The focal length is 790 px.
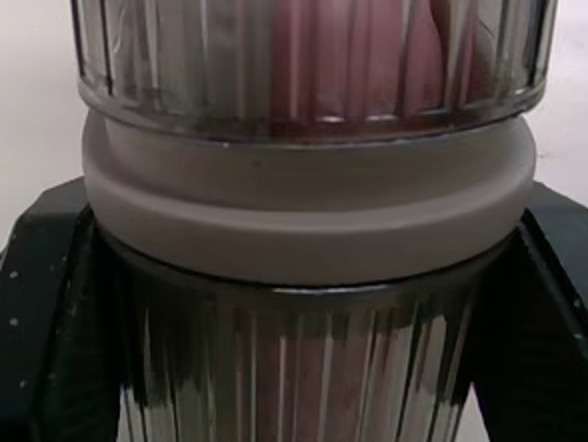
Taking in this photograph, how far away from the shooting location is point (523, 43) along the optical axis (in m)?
0.07

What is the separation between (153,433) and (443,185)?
45 mm

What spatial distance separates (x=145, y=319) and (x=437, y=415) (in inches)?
1.28

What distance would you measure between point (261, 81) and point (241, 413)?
3.4 centimetres

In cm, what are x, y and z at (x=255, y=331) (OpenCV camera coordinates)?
(-0.4, 1.0, 7.0)

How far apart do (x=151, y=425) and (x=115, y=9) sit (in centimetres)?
4.7

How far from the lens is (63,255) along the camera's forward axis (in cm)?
7.1

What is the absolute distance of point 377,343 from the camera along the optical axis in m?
0.07

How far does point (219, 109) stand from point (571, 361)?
1.40 inches

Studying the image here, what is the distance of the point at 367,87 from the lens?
0.06m

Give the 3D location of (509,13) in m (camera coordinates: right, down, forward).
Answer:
(0.018, -0.017, 0.065)

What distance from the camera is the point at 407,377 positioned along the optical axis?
7.7cm

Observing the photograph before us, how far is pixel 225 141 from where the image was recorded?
62mm

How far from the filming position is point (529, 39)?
67 millimetres

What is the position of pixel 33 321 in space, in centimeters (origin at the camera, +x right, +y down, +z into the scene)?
(-2.2, 0.8, 6.4)

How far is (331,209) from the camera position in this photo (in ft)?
0.21

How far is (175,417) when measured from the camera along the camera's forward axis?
0.273ft

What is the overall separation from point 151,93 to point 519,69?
0.03 meters
